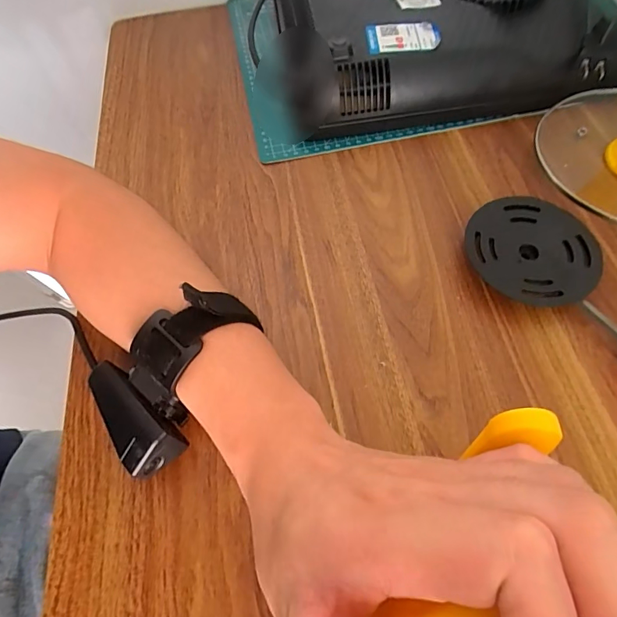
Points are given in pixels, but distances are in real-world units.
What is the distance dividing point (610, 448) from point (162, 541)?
27.0 cm

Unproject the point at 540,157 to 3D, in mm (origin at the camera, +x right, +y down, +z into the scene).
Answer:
(199, -130, 350)

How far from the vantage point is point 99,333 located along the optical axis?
286 mm

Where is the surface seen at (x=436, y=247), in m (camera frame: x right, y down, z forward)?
(0.102, -0.049, 0.332)

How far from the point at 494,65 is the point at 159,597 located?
468 mm

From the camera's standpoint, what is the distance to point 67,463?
0.904ft

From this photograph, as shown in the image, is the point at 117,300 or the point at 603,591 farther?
the point at 117,300

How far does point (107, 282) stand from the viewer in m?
0.249

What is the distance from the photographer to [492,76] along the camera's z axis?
1.221 ft

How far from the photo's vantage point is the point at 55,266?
27.8 centimetres

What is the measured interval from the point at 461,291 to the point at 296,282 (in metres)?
0.123

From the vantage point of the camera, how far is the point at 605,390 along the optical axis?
275mm

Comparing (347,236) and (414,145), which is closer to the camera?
(347,236)

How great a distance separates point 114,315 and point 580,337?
30.4 centimetres

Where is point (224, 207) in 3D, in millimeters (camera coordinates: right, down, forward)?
(-72, -87, 360)

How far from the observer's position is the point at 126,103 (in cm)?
44.0

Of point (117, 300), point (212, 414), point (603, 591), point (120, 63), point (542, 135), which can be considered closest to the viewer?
point (603, 591)

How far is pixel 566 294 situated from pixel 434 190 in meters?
0.132

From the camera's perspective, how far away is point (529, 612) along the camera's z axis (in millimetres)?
107

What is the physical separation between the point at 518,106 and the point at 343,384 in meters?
0.311

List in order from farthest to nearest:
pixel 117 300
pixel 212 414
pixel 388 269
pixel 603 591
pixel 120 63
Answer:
pixel 120 63 → pixel 388 269 → pixel 117 300 → pixel 212 414 → pixel 603 591

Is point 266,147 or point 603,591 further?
point 266,147

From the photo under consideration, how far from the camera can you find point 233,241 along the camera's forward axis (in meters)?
0.346
